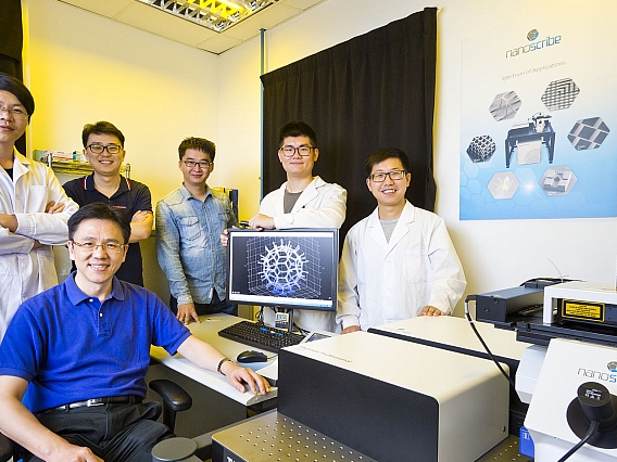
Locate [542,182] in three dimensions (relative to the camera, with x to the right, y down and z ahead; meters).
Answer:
(1.10, -0.23, 2.03)

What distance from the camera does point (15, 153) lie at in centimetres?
191

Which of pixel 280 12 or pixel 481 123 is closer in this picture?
pixel 481 123

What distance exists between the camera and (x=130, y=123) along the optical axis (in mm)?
3421

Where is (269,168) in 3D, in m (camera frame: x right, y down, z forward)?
(-0.31, -0.49, 3.37)

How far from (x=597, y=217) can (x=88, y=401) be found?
7.03 feet

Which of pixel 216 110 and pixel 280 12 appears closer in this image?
pixel 280 12

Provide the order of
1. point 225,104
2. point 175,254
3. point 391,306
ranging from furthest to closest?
1. point 225,104
2. point 175,254
3. point 391,306

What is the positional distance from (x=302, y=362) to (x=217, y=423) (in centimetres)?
167

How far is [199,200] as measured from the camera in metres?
2.55

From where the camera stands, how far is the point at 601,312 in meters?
0.63

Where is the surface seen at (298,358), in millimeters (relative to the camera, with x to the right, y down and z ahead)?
(-22, 265, 870)

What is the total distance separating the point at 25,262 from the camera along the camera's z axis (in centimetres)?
176

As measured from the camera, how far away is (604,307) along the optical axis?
63 cm

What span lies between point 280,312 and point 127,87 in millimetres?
2494

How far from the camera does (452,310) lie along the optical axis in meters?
2.09

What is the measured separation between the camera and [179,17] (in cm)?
319

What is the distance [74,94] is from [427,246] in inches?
108

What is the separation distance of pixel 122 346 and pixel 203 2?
2.43 m

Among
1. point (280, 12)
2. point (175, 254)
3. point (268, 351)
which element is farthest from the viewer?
point (280, 12)

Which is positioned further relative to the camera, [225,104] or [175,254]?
[225,104]

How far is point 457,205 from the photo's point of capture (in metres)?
2.34

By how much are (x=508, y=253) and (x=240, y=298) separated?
1.36 meters
